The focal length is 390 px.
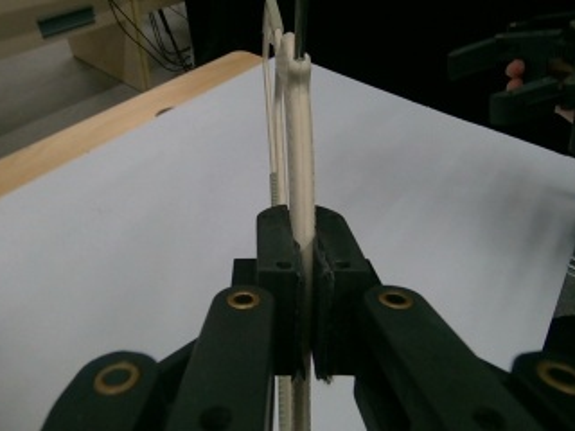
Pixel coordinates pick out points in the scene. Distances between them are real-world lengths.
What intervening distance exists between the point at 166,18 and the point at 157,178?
1.728m

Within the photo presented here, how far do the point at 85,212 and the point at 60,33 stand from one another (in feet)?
4.261

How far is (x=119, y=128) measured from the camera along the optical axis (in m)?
0.533

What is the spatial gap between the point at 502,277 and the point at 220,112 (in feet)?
1.293

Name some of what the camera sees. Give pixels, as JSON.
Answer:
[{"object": "hanger", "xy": [299, 135]}]

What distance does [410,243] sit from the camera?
0.402 m

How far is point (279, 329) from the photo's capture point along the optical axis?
7.9 centimetres

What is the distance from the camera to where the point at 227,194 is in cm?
42.9

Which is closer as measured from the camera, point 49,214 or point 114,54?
point 49,214

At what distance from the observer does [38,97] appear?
1623mm

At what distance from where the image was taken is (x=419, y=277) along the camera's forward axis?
14.68 inches

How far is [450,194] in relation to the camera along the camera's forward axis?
18.10 inches

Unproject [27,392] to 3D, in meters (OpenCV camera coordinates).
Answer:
(-0.188, 0.128, 0.266)

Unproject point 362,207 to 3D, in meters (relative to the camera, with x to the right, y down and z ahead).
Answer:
(0.080, -0.009, 0.433)

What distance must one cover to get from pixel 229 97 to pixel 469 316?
0.423 m

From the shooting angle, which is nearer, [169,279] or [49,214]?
[169,279]

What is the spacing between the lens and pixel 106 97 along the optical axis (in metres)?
1.664

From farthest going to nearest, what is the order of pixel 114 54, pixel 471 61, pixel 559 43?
1. pixel 114 54
2. pixel 471 61
3. pixel 559 43
